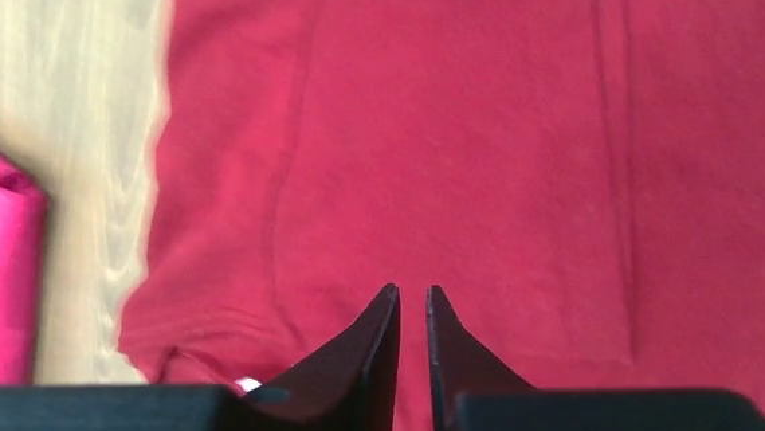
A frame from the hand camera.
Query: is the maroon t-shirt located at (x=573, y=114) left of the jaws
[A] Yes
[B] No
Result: B
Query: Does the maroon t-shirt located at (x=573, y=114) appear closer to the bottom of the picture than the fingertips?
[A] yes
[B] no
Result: B
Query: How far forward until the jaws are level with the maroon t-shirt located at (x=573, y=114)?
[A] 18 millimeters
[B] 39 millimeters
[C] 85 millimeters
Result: C
